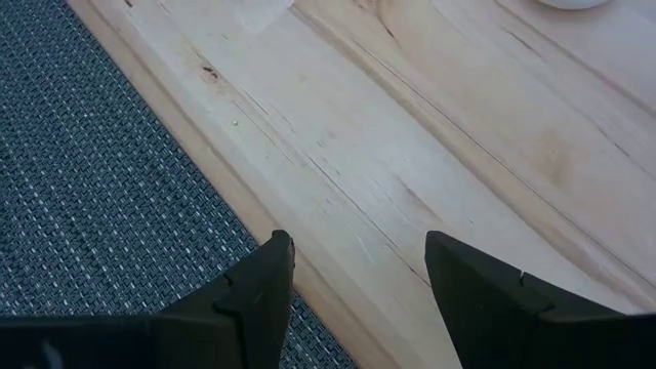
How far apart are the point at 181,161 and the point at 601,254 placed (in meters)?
0.181

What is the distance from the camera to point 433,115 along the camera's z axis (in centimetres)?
14.9

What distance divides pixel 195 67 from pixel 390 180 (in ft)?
0.382

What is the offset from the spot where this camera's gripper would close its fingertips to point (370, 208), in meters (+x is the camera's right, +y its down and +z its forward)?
(0.007, -0.009, 0.033)

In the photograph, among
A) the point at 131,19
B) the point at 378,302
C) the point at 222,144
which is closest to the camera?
the point at 378,302

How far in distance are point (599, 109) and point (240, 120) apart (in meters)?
0.158

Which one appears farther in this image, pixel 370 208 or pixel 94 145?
pixel 94 145

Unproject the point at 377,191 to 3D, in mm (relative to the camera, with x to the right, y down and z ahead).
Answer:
(21, 2, 144)

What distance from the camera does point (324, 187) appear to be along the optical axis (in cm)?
14.7

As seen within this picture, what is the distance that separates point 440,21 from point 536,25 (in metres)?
0.043

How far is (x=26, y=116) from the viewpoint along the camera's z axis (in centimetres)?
17.9

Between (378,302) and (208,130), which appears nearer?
(378,302)

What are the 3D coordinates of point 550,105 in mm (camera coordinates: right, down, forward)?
(95, -35, 143)

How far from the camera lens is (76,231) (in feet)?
0.515

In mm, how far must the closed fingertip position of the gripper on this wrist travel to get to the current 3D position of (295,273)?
43

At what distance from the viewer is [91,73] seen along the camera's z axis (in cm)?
18.1

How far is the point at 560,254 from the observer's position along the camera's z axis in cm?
12.8

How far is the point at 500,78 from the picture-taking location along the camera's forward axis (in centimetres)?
14.9

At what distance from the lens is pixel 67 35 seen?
7.48 inches

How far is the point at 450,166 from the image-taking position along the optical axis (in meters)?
0.142

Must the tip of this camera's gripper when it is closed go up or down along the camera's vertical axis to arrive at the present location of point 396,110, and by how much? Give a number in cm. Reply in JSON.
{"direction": "up", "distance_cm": 5.3}

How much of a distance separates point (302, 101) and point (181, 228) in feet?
0.264

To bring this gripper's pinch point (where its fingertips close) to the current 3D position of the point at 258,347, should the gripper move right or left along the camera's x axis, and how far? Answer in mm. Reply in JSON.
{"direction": "left", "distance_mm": 25}

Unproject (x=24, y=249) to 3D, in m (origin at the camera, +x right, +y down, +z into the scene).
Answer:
(-0.145, 0.030, 0.158)

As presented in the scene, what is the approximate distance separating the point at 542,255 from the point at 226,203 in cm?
13.3

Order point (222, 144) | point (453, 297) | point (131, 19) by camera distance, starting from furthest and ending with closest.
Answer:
1. point (131, 19)
2. point (222, 144)
3. point (453, 297)

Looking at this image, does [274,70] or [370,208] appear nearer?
[370,208]
